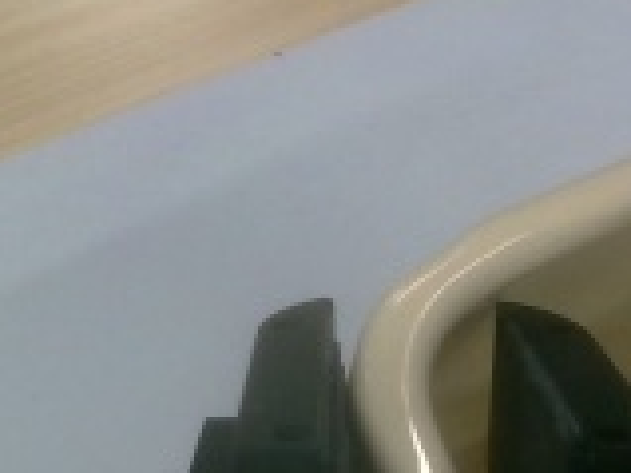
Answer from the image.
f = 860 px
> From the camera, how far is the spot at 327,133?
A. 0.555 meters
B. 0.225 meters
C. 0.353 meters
B.
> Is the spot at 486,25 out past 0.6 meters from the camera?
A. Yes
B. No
B.
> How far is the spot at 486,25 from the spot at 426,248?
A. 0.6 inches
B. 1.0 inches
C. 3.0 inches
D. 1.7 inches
C.
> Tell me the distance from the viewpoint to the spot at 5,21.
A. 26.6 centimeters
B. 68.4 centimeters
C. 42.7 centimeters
A.
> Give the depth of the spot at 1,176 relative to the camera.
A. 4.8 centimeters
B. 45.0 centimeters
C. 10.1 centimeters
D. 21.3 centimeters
D.
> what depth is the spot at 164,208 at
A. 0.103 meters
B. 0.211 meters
B.
